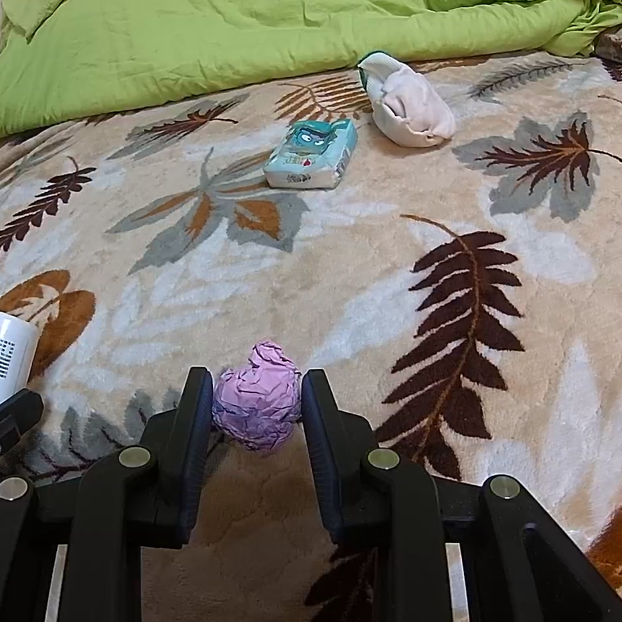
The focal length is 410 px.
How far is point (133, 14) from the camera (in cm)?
50.4
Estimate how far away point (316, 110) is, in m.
0.38
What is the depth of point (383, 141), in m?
0.30
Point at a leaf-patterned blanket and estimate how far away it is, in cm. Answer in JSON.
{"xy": [558, 346], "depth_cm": 13.7}
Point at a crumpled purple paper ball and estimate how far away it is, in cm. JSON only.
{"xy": [258, 405], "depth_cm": 11.2}
